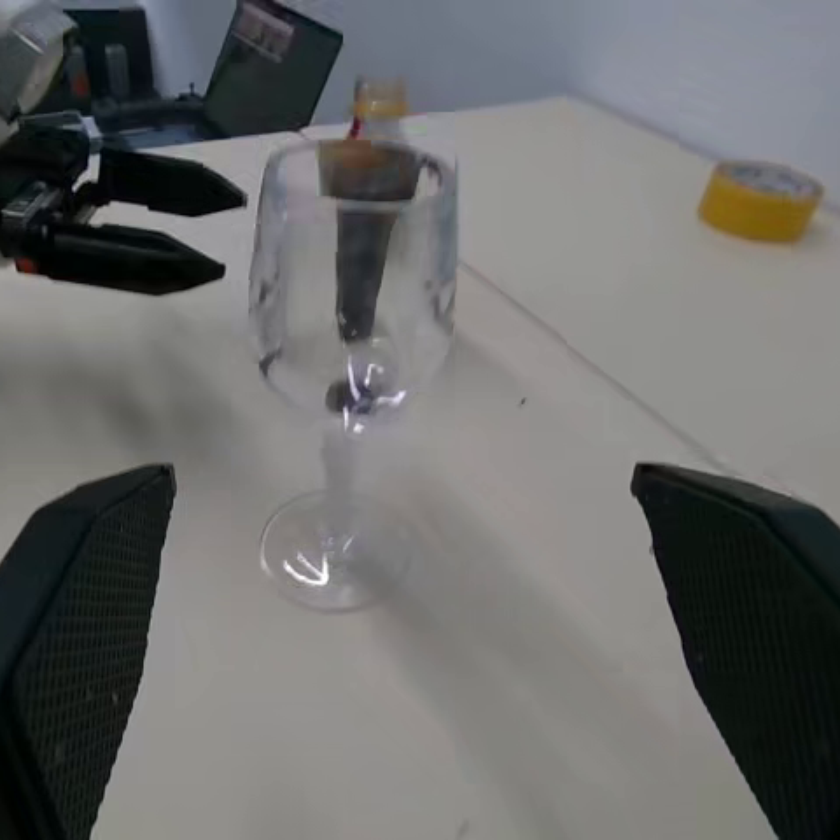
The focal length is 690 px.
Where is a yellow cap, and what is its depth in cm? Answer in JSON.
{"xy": [765, 202], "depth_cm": 60.1}
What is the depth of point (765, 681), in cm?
7.3
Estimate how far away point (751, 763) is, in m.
0.075
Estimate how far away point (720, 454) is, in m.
0.395
